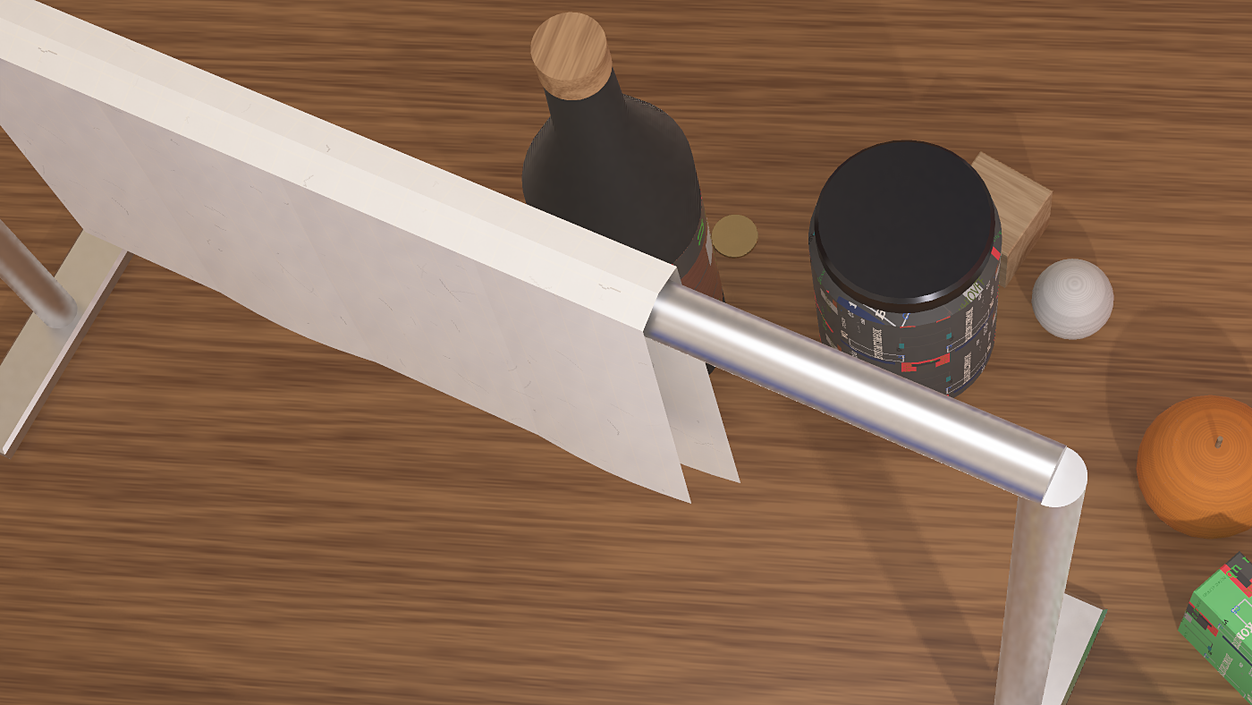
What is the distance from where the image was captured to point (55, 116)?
2.616 ft

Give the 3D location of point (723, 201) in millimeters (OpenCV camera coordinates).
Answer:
(51, -79, 1188)

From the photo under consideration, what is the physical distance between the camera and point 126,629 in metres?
1.145

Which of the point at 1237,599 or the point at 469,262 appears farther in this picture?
the point at 1237,599

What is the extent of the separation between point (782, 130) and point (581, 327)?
0.495 m

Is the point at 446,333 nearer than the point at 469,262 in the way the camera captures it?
No

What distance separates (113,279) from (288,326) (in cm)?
34.1

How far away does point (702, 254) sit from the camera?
41.12 inches

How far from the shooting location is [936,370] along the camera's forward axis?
1081mm

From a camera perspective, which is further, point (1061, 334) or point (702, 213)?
point (1061, 334)

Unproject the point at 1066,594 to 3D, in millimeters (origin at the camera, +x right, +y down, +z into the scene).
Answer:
(209, 115, 1079)

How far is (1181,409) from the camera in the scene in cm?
106.3

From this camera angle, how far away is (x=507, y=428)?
1158 millimetres

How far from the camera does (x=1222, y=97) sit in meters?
1.174

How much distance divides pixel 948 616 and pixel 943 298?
0.174m

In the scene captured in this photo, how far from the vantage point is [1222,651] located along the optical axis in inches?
40.90

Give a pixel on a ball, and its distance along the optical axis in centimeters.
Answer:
(1072, 299), 110.4 centimeters

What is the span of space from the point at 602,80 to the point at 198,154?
7.75 inches
